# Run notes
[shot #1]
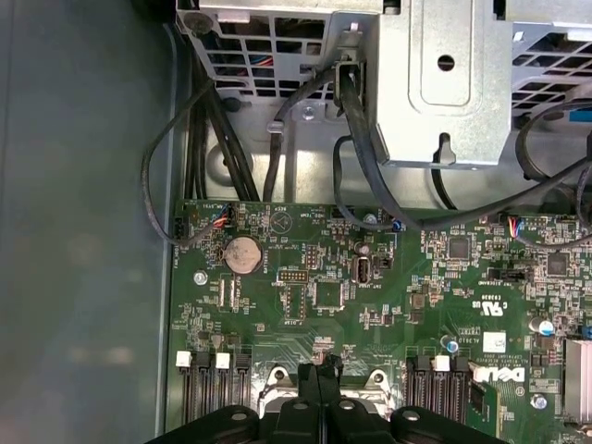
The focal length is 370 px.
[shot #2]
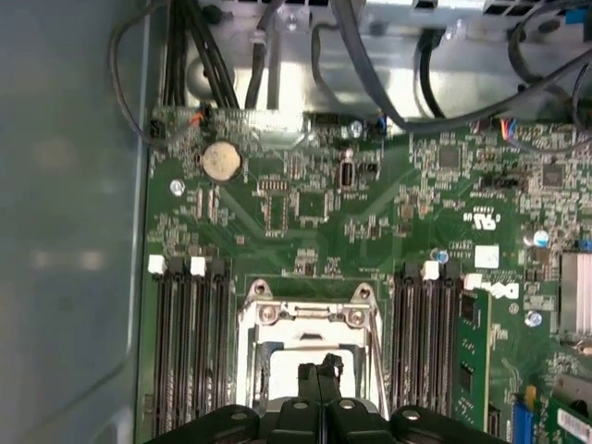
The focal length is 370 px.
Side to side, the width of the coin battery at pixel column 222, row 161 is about 2 cm.
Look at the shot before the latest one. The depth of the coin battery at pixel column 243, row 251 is 20 cm.
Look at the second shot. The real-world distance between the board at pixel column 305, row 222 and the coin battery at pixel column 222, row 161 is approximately 5 cm.
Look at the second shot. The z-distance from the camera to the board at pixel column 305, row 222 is 20 cm.
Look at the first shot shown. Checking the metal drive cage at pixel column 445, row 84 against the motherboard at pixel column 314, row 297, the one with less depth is the metal drive cage.
